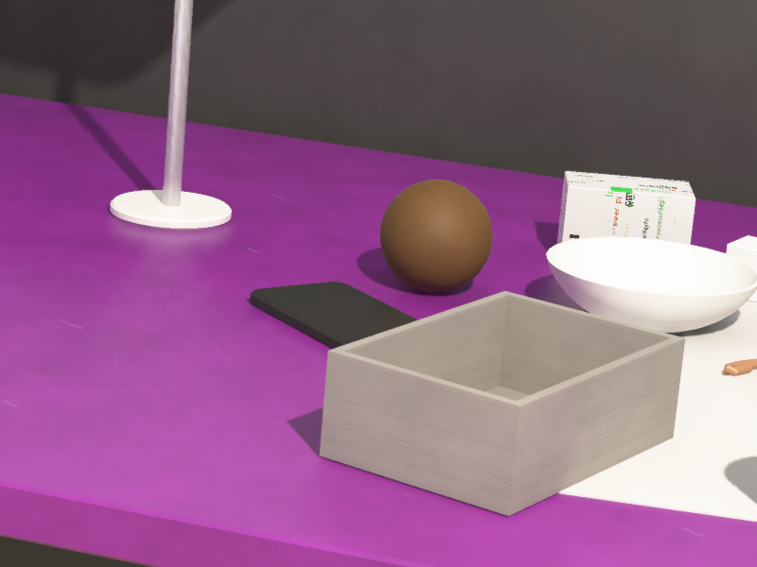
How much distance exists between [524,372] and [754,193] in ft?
1.937

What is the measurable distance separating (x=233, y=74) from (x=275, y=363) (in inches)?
25.84

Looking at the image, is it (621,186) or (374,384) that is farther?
(621,186)

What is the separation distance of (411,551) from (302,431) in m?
0.169

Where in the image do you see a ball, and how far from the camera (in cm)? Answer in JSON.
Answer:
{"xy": [435, 235], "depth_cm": 156.2}

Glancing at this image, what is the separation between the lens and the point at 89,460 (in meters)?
1.250

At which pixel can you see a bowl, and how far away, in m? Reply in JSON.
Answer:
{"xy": [655, 276], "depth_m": 1.628}

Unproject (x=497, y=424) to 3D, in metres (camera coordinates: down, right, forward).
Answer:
(0.069, 0.058, 1.215)

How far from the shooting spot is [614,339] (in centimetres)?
136.2

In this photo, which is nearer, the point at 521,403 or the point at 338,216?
the point at 521,403

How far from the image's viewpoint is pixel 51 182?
1800 millimetres

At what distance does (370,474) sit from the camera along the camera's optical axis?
4.149 ft

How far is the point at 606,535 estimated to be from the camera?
47.65 inches

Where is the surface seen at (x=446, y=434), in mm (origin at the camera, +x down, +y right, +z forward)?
(75, 34, 1234)

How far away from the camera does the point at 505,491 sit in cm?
121.9

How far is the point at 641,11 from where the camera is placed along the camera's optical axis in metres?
1.931

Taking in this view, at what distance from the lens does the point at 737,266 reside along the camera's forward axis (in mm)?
1601

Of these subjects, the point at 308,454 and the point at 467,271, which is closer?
the point at 308,454

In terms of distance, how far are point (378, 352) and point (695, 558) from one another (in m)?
0.208
